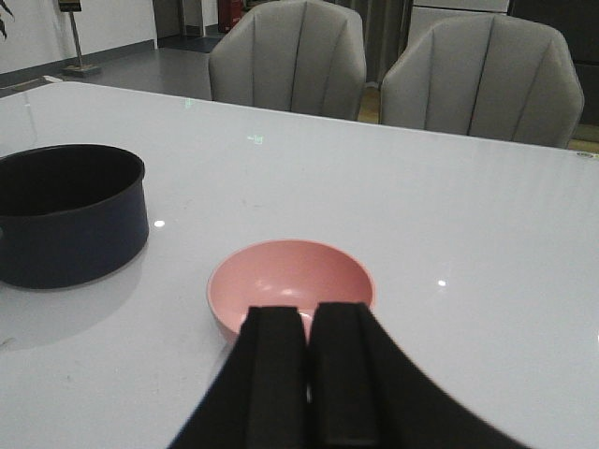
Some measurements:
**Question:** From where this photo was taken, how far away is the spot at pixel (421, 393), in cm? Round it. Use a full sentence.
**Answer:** The image puts the spot at pixel (421, 393) at a depth of 8 cm.

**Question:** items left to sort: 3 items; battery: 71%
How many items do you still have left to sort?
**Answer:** I have 3 items left to sort.

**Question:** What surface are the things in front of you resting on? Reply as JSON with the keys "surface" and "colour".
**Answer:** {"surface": "table", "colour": "white"}

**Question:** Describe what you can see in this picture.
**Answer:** A pink bowl and a dark round pot-like container sit on a white table, with grey padded chairs behind it and the dark jaws of your gripper in the foreground.

